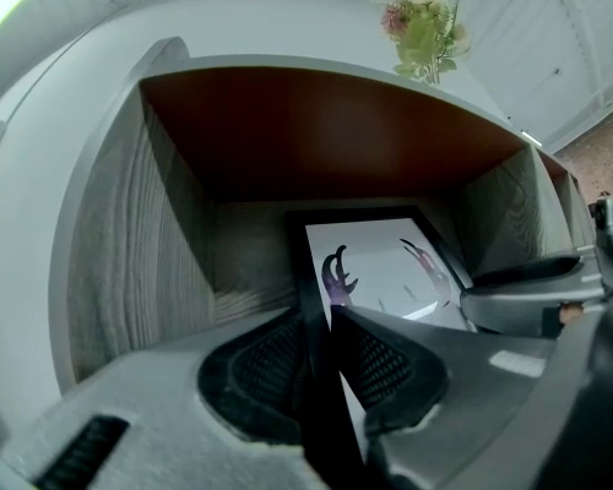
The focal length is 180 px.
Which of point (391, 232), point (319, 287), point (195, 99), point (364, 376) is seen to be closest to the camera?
point (195, 99)

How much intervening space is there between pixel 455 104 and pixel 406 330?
0.124m

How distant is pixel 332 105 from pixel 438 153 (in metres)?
0.102

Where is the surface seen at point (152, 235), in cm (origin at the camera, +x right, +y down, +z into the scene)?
(-6.9, -0.2, 7.0)

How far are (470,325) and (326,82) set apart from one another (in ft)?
0.649

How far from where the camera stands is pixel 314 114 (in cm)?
7.9

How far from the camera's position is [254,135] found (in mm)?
89

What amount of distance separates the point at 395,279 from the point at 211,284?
154 millimetres

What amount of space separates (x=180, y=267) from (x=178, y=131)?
75 millimetres

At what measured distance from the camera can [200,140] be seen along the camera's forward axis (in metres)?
0.084

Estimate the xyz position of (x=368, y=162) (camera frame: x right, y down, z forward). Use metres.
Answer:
(0.047, -0.061, 0.125)

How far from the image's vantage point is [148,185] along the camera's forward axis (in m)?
0.065

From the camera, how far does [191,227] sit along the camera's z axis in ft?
0.371

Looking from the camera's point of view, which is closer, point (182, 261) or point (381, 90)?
point (381, 90)

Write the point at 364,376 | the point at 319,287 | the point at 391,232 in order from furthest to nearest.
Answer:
1. the point at 391,232
2. the point at 319,287
3. the point at 364,376

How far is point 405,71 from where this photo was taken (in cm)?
19.1

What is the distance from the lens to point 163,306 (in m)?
0.074

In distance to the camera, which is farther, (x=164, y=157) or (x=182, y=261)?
(x=182, y=261)

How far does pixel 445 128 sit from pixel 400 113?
0.135ft

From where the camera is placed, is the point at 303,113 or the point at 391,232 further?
the point at 391,232

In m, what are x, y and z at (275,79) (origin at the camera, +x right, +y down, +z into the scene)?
(-0.013, -0.067, 0.057)

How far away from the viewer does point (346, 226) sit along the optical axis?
0.530 feet

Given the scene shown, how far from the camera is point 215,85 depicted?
0.055 m
